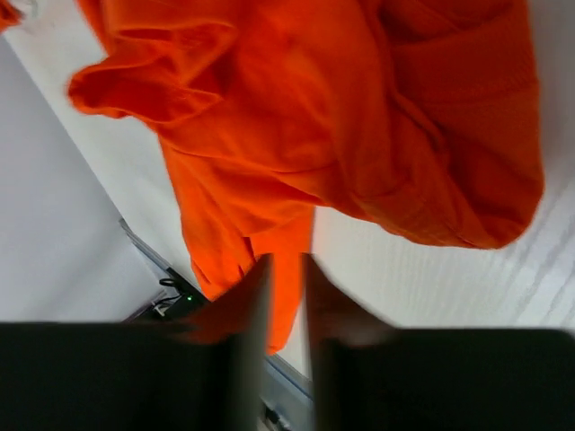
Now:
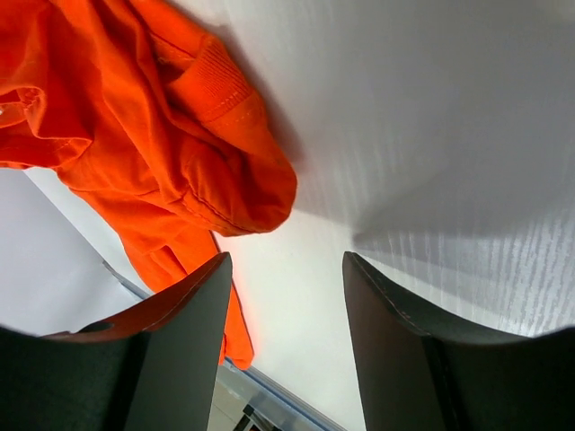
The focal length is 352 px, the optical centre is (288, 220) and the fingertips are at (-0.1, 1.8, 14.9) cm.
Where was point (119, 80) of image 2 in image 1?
[344, 34]
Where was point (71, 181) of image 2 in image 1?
[178, 141]
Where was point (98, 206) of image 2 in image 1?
[208, 175]
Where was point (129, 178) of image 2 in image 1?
[272, 151]
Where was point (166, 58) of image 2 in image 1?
[396, 14]
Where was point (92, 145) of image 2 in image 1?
[220, 105]
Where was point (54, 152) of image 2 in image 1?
[165, 104]
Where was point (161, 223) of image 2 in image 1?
[282, 206]
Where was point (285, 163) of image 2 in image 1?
[539, 171]
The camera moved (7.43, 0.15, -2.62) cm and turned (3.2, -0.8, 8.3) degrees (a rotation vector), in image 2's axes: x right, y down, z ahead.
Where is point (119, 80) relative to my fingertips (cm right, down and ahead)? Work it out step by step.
Same point in image 1: (344, 34)
Lens distortion: small
Corrected for the turn = (344, 34) rotated by (-3.2, 0.8, -8.3) degrees = (322, 52)
Disparity in x = 322 - 119 = 203 px
Pixels from centre = 322 - 288 = 34 px
Depth = (focal length · move right - pixels from centre · move ahead) / disparity = (352 · 7.43 - 34 · (-2.62)) / 203 = (2615.36 - (-89.08)) / 203 = 2704.44 / 203 = 13.3 cm
Right of the camera ≈ -6.5 cm
Down from the camera ≈ -5.4 cm
From the fingertips = (right, down, depth) - fingertips = (-6.5, -5.4, 13.3) - (-0.1, 1.8, 14.9) = (-6.4, -7.2, -1.6) cm
Between the fingers? no
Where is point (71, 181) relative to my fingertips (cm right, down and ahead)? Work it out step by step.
Same point in image 1: (178, 141)
Lens distortion: small
Corrected for the turn = (178, 141) rotated by (-3.2, 0.8, -8.3) degrees = (176, 178)
Disparity in x = 176 - 71 = 105 px
Pixels from centre = 176 - 288 = -112 px
Depth = (focal length · move right - pixels from centre · move ahead) / disparity = (352 · 7.43 - (-112) · (-2.62)) / 105 = (2615.36 - 293.44) / 105 = 2321.92 / 105 = 22.1 cm
Right of the camera ≈ -13.8 cm
Down from the camera ≈ -2.5 cm
From the fingertips = (right, down, depth) - fingertips = (-13.8, -2.5, 22.1) - (-0.1, 1.8, 14.9) = (-13.7, -4.3, 7.2) cm
Between the fingers? no
